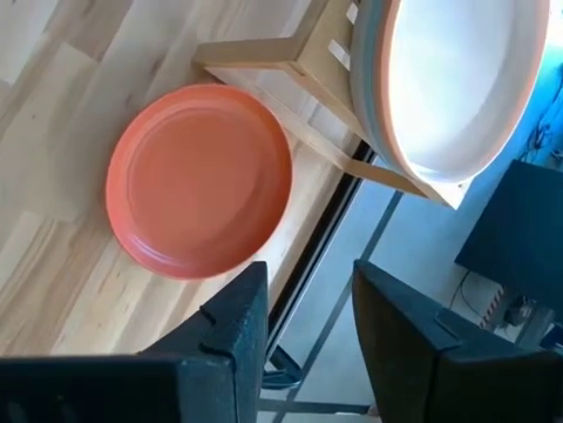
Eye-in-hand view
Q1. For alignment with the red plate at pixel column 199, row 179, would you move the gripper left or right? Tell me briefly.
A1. Looks like left.

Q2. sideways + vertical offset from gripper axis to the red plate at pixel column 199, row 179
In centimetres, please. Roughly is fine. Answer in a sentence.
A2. The sideways and vertical offset from the gripper's axis to the red plate at pixel column 199, row 179 is 9 cm left and 5 cm down.

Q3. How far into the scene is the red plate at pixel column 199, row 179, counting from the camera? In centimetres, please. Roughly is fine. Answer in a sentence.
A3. The camera is 39 cm from the red plate at pixel column 199, row 179.

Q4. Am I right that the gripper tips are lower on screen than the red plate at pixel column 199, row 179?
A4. Yes.

